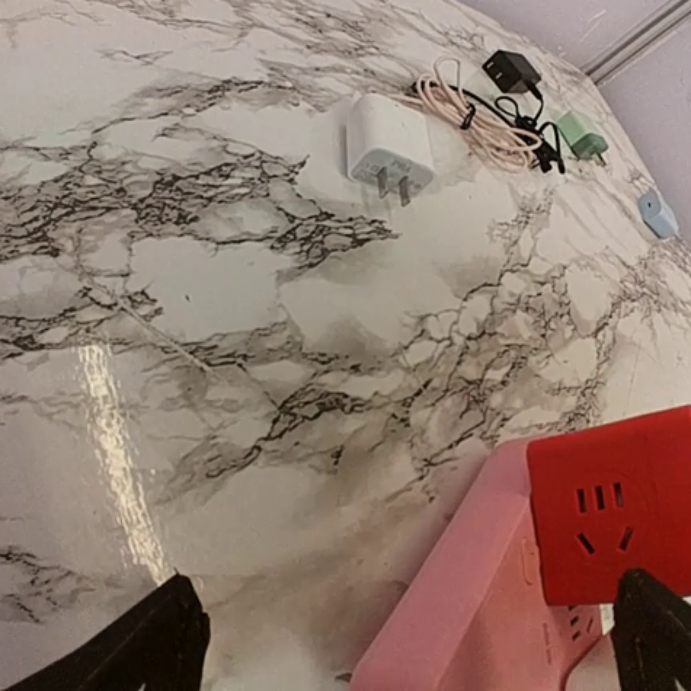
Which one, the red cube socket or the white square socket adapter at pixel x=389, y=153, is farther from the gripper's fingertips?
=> the white square socket adapter
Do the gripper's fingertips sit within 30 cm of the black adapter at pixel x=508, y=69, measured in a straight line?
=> nope
